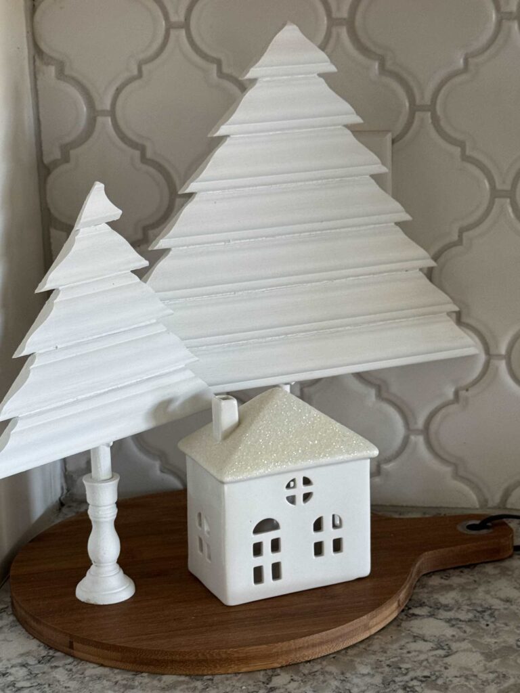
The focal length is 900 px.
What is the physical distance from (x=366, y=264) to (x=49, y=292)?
1.08ft

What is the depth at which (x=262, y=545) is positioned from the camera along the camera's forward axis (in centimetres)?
71

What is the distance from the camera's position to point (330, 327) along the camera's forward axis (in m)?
0.82

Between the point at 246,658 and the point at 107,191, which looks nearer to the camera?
the point at 246,658

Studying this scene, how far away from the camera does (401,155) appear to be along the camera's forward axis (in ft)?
2.86

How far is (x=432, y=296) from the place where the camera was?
84 centimetres

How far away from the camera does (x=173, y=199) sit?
0.89 m

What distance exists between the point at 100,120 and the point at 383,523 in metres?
0.48

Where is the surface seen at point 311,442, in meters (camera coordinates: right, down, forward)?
(0.04, 0.08, 0.71)

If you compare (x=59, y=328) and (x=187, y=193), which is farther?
(x=187, y=193)

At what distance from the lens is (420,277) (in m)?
0.84

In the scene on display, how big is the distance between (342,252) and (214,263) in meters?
0.12

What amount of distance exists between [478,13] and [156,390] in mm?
466

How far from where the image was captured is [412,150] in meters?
0.87

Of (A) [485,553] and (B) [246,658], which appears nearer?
(B) [246,658]

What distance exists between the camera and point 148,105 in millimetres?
875

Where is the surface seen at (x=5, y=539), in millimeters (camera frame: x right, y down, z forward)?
(-228, 172, 805)

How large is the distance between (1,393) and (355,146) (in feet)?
1.25

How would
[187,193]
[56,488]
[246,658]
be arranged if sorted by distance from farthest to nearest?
1. [56,488]
2. [187,193]
3. [246,658]

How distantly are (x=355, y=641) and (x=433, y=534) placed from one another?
177 mm

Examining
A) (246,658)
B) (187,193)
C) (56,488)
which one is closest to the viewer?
(246,658)

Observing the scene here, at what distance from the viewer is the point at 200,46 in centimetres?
86

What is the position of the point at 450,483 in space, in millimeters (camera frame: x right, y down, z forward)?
(197, 142, 929)
